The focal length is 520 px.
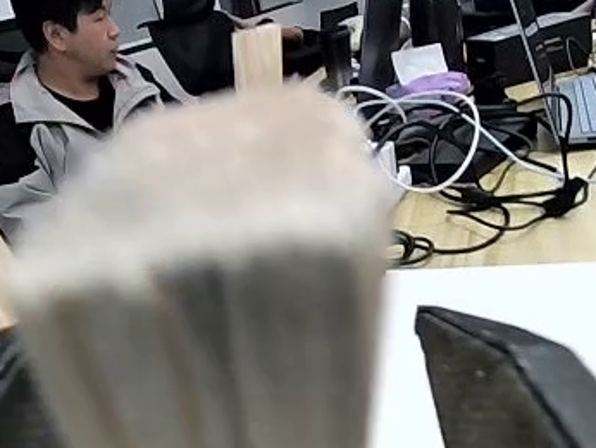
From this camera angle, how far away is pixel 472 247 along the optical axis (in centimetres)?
51.7

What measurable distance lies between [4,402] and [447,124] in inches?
27.83

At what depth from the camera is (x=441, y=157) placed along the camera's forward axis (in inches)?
27.66

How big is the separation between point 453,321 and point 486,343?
0.041 feet

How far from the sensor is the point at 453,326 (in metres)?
0.09

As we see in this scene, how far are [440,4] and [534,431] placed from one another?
1.13 metres

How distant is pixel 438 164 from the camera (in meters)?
0.69

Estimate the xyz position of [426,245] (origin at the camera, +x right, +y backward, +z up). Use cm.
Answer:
(12.9, -54.1, -2.3)

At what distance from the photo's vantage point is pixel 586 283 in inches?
16.38

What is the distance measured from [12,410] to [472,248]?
1.623ft

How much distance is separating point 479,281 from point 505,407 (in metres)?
0.40

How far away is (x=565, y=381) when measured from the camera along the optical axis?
0.212ft

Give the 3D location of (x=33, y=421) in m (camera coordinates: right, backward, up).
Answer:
(-0.037, -0.068, -0.027)

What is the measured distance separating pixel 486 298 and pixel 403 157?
1.136 ft

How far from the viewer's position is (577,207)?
21.80 inches

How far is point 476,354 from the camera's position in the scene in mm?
76

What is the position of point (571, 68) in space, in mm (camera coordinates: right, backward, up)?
(530, -1110, 298)

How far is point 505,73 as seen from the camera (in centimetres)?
110.3
